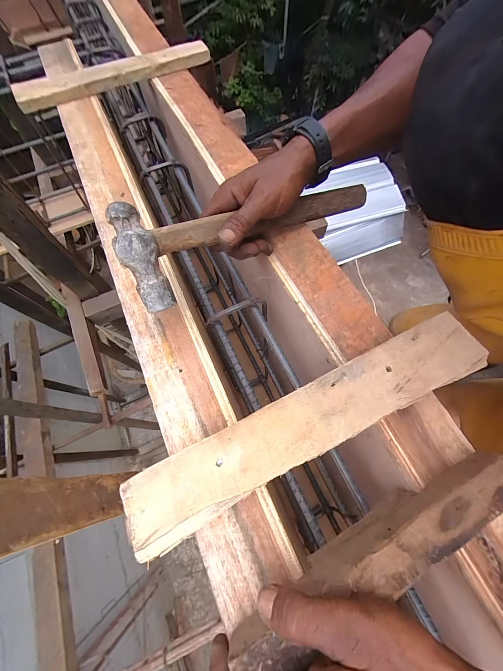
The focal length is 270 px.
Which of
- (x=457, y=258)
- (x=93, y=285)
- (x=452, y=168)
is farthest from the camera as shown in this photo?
(x=93, y=285)

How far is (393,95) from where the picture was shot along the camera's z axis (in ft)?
0.889

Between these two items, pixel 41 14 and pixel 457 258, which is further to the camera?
pixel 41 14

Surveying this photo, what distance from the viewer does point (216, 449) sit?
22.6 cm

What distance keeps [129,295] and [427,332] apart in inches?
12.48

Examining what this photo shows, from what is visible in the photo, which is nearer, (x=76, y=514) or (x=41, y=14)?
(x=76, y=514)

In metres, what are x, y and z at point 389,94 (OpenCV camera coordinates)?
(0.141, -0.246, 0.271)

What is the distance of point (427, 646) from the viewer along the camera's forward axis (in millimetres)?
145

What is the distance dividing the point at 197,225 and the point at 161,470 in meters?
0.226

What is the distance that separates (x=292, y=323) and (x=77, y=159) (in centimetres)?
40.4

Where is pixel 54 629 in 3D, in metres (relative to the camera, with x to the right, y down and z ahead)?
(-0.868, 1.294, 1.167)

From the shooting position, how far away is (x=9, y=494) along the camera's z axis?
0.241 meters

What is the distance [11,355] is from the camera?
5.976 ft

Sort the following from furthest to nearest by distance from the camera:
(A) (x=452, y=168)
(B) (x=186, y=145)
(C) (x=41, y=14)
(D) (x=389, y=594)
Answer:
(C) (x=41, y=14) > (B) (x=186, y=145) > (A) (x=452, y=168) > (D) (x=389, y=594)

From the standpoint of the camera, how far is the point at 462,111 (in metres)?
0.186

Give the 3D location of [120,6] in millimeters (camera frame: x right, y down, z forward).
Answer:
(-311, -783, 631)

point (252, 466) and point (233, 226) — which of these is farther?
point (233, 226)

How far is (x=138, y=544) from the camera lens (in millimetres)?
201

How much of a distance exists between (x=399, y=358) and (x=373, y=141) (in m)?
0.238

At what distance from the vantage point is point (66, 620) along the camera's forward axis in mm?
1199

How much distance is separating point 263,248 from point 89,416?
1.631 meters

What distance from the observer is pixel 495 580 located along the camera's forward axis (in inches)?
7.86

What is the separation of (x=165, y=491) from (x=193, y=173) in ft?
1.607
